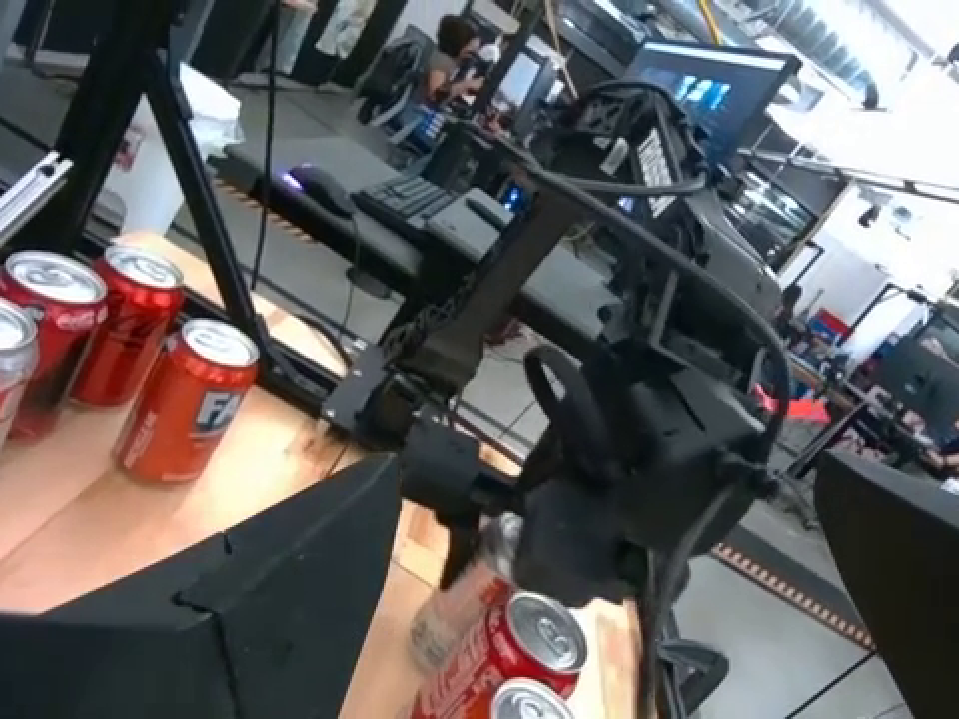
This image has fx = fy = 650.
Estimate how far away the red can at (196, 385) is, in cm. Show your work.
True size ≈ 13.0 cm
Edge pixels: (147, 480), (229, 325)
Apparent size = √((229 − 147)² + (480 − 325)²) = 175 px
Depth = focal length × true size ÷ apparent size = 650 × 13.0 ÷ 175 = 48.3 cm
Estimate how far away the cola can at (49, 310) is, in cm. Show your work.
True size ≈ 10.2 cm
Edge pixels: (40, 253), (64, 401)
Apparent size = √((64 − 40)² + (401 − 253)²) = 150 px
Depth = focal length × true size ÷ apparent size = 650 × 10.2 ÷ 150 = 44.2 cm
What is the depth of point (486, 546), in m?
0.39
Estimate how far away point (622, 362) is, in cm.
34.2
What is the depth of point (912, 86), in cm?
430.1
